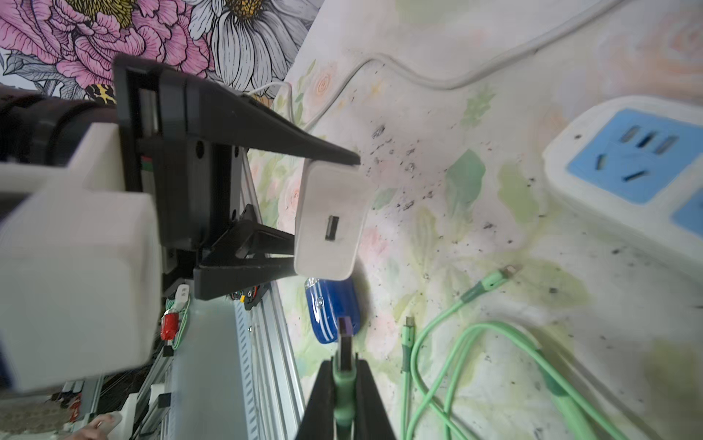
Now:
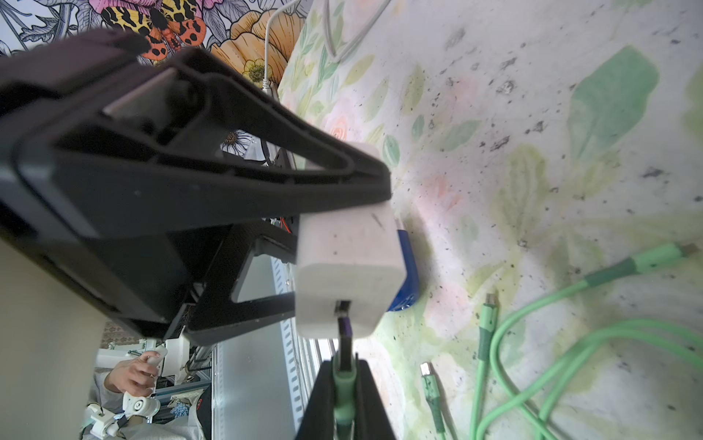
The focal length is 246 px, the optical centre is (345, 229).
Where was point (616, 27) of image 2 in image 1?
[462, 138]
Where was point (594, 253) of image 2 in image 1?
[465, 280]
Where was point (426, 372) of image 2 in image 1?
hidden
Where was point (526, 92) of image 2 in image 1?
[421, 172]
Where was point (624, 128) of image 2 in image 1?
[472, 198]
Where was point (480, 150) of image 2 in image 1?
[397, 209]
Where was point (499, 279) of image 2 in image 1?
[414, 305]
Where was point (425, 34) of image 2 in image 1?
[360, 125]
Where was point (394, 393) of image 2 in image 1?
hidden
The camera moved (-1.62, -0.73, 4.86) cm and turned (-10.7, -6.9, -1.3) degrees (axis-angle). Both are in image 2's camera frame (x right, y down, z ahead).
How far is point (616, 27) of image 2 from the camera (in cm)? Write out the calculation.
Match in image 1: (462, 138)
Lens distortion: small, but non-square pixels can throw off triangulation
Depth ≈ 12.8 cm
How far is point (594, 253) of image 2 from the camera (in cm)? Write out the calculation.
Match in image 1: (465, 280)
Lens distortion: small
Corrected for the turn = (465, 280) rotated by (10.7, 6.9, 1.3) degrees = (500, 238)
Shift in x = 500 − 594 = -94 px
Pixels from centre = 500 − 345 = 155 px
Depth = (focal length × move right − pixels from centre × move ahead) / shift = (246 × (-1.62) − 155 × 4.86) / (-94) = (-398.52 − 753.3) / (-94) = -1151.82 / (-94) = 12.3 cm
